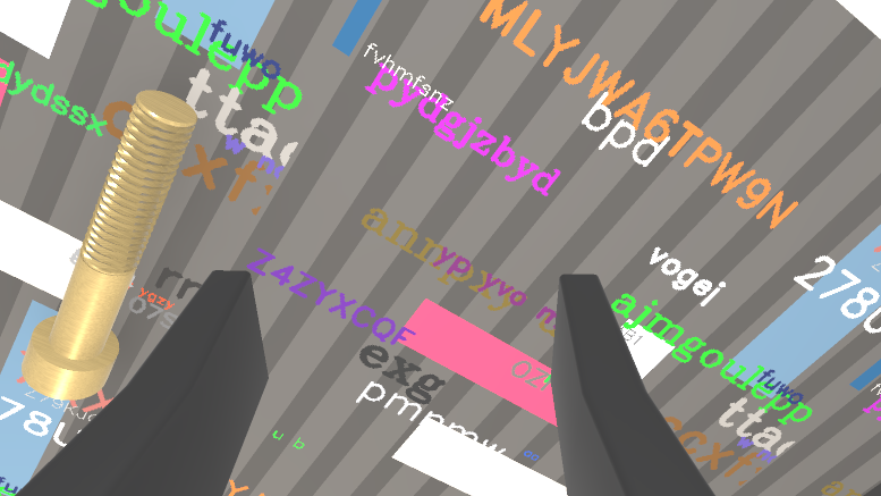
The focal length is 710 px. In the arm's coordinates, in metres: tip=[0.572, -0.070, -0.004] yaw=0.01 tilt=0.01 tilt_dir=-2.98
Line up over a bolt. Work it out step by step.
Bolt: pixel (110, 252)
Spot straight below the gripper: (426, 201)
Gap right in the image ≈ -0.066 m
Gap up in the image ≈ -0.006 m
Image right, in the arm's axes = (cos(yaw), sin(yaw)) = (cos(0.01), sin(0.01)) = (1.000, 0.010)
Image up, in the arm's axes = (-sin(yaw), cos(yaw)) = (-0.010, 1.000)
Move = gap right × image right + gap up × image up = -0.066 × (1.000, 0.010) + (-0.006) × (-0.010, 1.000) = (-0.066, -0.007) m
Goal = tip + move = (0.572, -0.070) + (-0.066, -0.007) = (0.506, -0.077) m
Distance to move = √((-0.066)² + (-0.007)²) = 0.066 m
Already lined up (within 0.02 m)? 0.066 ≥ 0.02, so no
